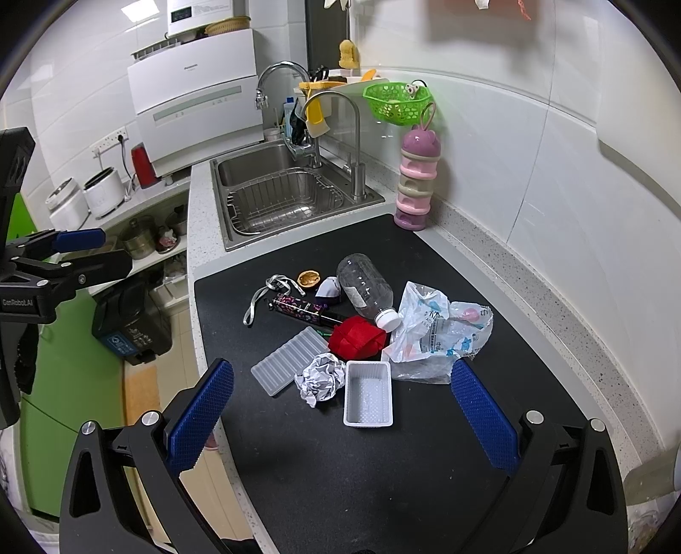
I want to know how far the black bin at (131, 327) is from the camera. Somewhere near 100.5 cm.
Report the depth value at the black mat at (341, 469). About 24.6 cm from the camera.
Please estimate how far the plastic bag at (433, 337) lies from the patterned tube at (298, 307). I get 19.6 cm.
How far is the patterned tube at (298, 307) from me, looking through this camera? The camera is 38.0 cm from the patterned tube at (298, 307).
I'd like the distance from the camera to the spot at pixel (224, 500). The depth is 74.8 cm.
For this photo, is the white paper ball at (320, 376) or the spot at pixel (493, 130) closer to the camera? Looks like the white paper ball at (320, 376).
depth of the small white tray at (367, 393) Somewhere near 31.0 cm.
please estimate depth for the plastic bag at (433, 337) 31.9 cm.
